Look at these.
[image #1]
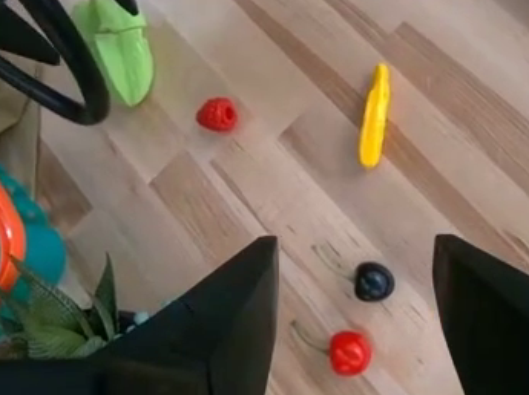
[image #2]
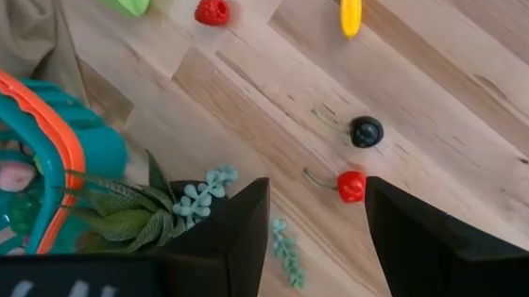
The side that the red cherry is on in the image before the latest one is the right.
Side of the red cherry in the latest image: right.
